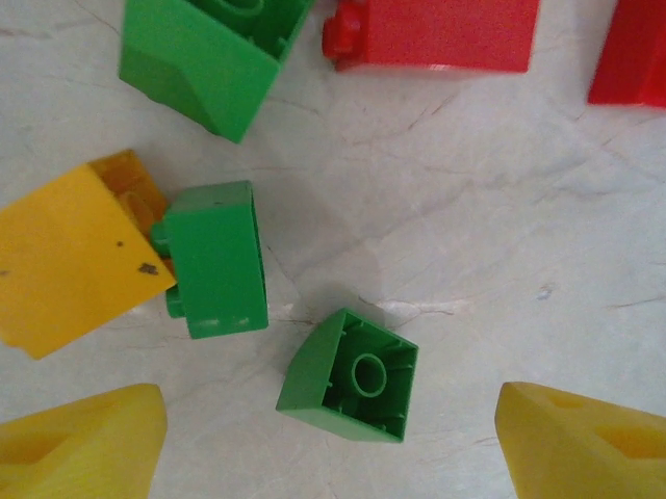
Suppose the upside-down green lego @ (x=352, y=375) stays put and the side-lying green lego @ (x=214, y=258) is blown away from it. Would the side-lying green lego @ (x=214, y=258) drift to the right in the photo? no
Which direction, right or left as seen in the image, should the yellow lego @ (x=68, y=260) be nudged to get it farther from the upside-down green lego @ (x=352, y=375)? left
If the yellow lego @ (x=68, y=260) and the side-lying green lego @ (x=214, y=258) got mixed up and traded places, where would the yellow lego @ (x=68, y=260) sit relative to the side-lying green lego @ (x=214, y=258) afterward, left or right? right
